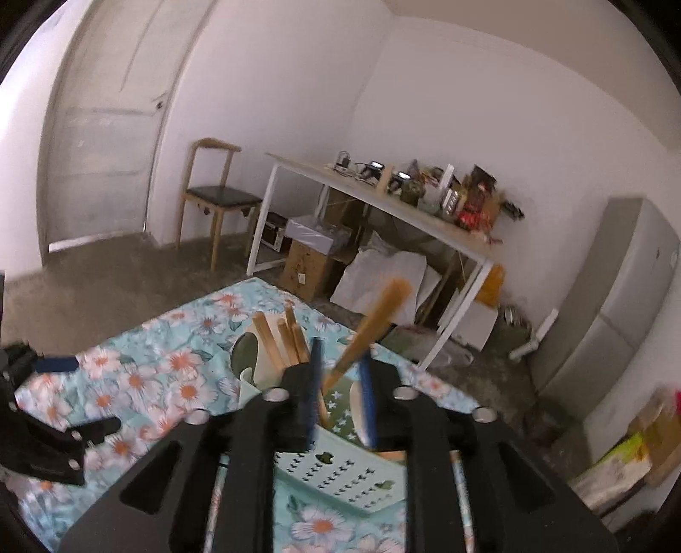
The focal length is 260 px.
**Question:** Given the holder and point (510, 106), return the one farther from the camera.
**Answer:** point (510, 106)

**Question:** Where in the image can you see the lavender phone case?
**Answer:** no lavender phone case in view

